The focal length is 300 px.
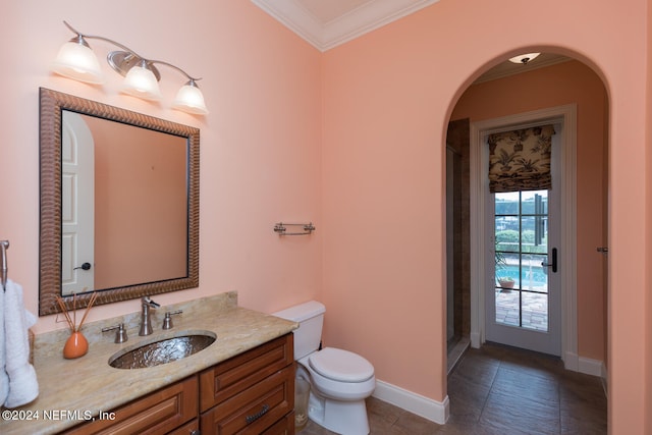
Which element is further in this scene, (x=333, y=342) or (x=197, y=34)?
(x=333, y=342)

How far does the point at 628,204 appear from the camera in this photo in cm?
147

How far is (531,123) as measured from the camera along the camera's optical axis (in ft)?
9.77

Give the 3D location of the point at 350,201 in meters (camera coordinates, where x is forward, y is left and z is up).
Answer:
(2.46, -0.21, 0.14)

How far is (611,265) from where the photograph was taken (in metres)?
1.51

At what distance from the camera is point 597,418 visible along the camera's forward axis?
2.06m

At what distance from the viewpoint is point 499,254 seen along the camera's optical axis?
10.6 ft

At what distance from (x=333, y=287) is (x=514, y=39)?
2.14 metres

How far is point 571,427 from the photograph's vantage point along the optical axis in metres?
1.97

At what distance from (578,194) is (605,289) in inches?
33.4

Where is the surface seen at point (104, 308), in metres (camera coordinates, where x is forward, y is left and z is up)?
(1.36, 1.02, -0.42)

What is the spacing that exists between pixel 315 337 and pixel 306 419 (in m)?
0.52

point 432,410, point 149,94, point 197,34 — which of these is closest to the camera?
point 149,94

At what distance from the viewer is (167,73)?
1594 mm

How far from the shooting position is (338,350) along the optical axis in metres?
2.12

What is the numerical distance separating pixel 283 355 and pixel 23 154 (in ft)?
4.59

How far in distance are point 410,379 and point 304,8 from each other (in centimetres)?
292

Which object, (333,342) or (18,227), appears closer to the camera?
(18,227)

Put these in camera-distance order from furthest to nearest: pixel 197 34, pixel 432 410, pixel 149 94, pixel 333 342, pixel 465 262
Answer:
1. pixel 465 262
2. pixel 333 342
3. pixel 432 410
4. pixel 197 34
5. pixel 149 94

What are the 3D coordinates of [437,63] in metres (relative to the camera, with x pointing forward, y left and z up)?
(2.04, -0.77, 1.06)

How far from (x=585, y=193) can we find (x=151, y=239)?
3.45 m

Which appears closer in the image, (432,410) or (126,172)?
(126,172)

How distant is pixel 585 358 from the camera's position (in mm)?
2664
